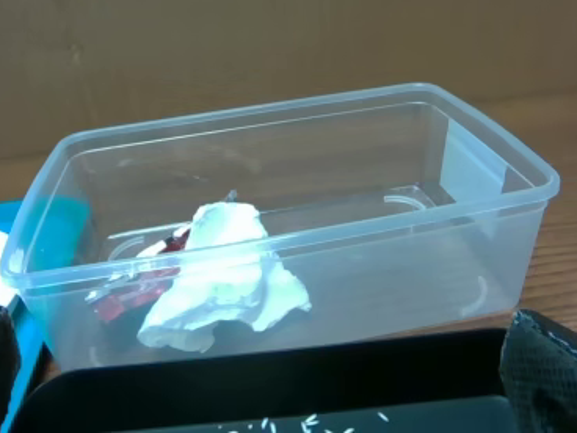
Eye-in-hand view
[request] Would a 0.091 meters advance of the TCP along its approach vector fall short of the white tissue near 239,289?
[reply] Yes
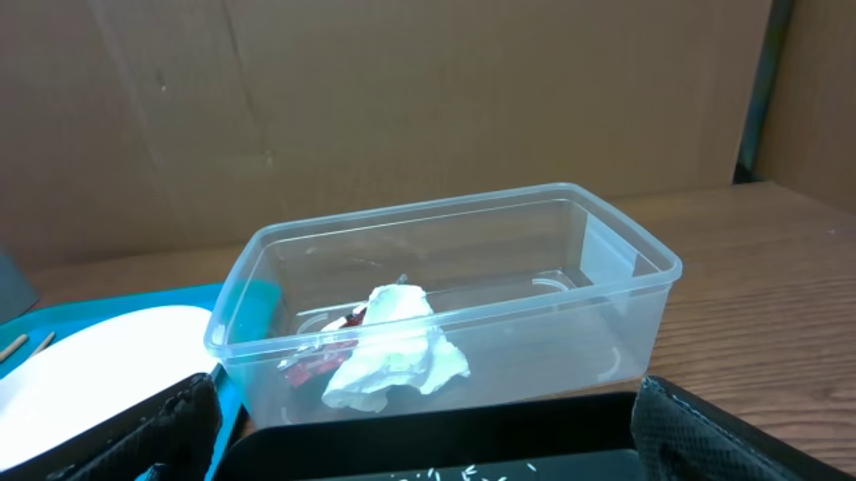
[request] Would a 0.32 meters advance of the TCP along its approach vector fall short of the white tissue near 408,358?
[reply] No
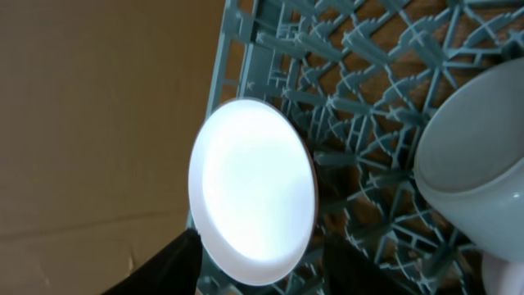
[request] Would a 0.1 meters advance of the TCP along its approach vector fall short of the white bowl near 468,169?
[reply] No
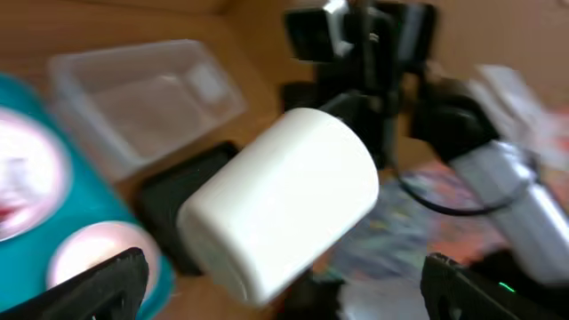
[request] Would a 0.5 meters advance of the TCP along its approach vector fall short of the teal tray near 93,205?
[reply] No
